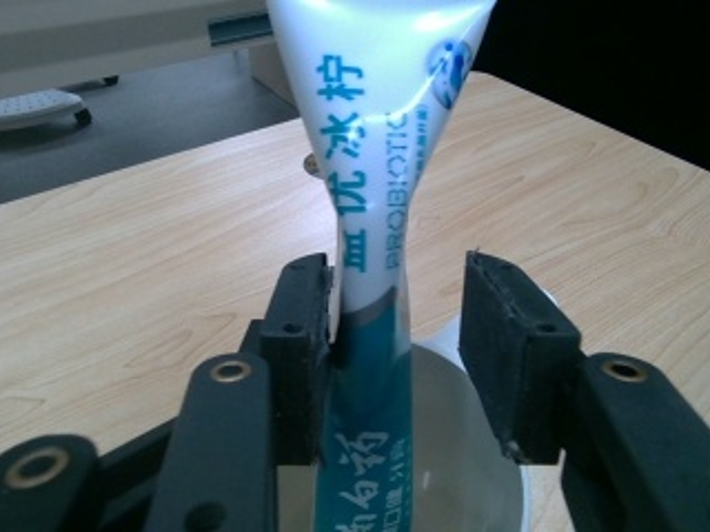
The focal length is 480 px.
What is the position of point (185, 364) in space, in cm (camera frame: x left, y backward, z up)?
(8.6, -24.3, -5.0)

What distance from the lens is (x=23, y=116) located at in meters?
1.595

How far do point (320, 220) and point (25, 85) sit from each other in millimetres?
1198

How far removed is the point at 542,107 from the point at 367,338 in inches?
18.09

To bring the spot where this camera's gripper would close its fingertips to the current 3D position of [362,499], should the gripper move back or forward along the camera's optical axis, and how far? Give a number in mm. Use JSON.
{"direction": "back", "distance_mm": 20}

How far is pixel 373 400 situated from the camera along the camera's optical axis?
0.090 meters

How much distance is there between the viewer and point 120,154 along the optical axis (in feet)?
5.263

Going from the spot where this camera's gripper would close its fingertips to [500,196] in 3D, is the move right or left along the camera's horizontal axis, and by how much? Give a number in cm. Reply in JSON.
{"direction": "right", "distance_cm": 10.1}

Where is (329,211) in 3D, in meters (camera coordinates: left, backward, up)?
(0.018, -0.343, 0.039)

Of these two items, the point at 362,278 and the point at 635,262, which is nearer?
the point at 362,278

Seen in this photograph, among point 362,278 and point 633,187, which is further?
point 633,187

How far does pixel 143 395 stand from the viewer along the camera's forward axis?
22.9 centimetres

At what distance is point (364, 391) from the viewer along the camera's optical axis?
3.51 inches

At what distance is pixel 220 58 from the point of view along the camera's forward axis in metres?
2.247

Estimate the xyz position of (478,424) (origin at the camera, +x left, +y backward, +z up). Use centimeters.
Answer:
(-2.8, -10.9, -3.6)

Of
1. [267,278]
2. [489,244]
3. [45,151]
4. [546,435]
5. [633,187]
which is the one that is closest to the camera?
[546,435]

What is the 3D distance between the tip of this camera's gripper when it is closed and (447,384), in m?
0.031

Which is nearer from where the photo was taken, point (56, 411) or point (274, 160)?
point (56, 411)

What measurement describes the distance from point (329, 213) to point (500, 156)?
163 mm

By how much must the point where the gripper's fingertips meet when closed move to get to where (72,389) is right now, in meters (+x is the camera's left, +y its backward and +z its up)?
(0.145, -0.117, -0.052)

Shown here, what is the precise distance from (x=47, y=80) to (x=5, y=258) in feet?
3.688

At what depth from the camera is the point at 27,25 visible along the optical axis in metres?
1.083

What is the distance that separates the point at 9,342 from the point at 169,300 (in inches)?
3.26

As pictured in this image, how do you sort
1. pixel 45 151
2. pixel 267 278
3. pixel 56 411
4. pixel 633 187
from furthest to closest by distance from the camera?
pixel 45 151
pixel 633 187
pixel 267 278
pixel 56 411

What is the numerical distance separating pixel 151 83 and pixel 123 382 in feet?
6.977

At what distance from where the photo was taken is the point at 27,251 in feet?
0.992

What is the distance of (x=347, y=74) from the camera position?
0.080 meters
